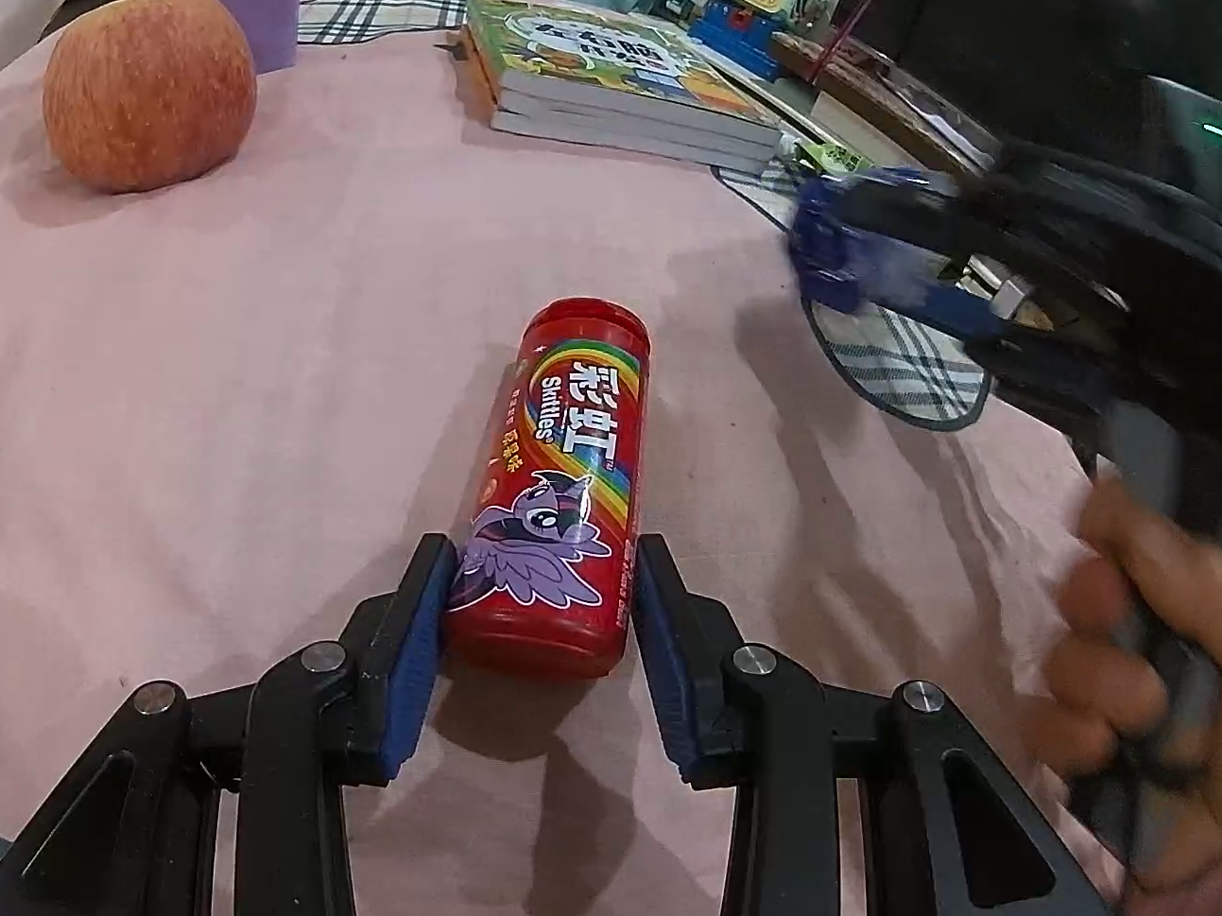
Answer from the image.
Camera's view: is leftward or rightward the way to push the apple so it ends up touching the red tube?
rightward
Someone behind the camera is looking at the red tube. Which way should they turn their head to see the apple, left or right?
left
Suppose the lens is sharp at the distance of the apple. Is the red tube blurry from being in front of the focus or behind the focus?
in front of the focus
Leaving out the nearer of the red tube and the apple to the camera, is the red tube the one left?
no
